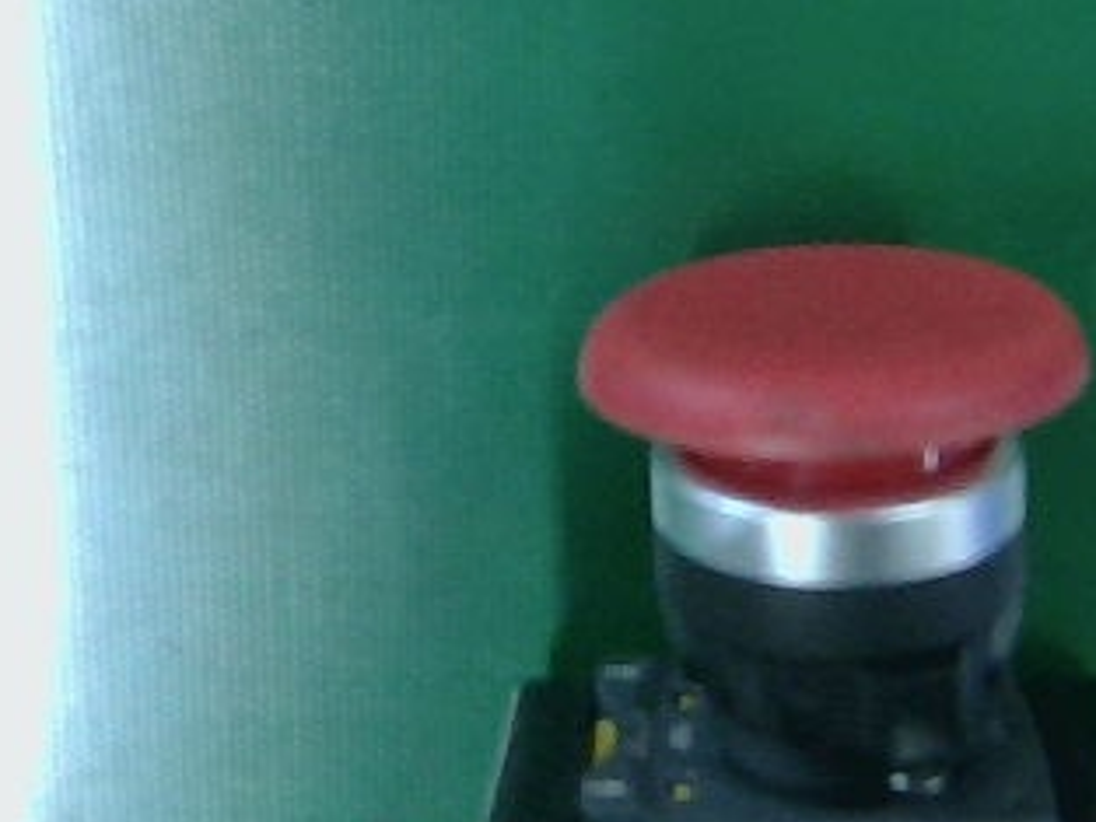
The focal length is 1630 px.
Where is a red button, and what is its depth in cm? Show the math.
Position in the image: (775, 355)
Endpoints: (579, 381), (1077, 326)
Size in the image = √((1077 − 579)² + (381 − 326)²) = 501 px
Physical size ≈ 4.0 cm
Distance = focal length × physical size / size in the image = 1630 × 4.0 / 501 = 13.0 cm
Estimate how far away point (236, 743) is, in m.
0.155
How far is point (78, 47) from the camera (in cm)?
14.5
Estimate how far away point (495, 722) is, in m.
0.154
